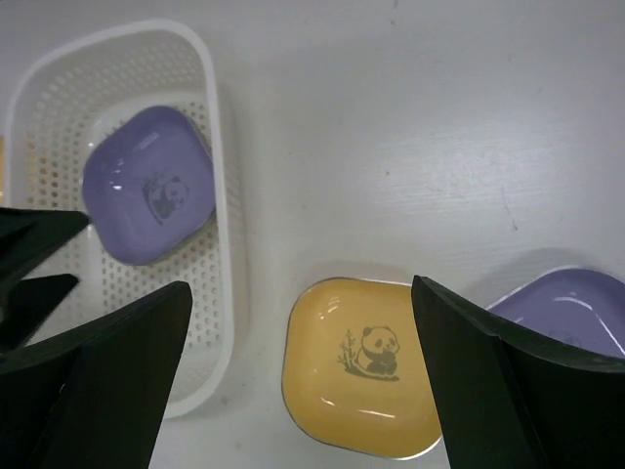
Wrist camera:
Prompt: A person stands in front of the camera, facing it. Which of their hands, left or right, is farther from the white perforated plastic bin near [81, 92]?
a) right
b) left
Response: b

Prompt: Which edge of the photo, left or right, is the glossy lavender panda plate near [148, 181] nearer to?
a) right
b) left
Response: b

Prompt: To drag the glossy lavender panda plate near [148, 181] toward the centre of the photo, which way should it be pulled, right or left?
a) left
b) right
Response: b

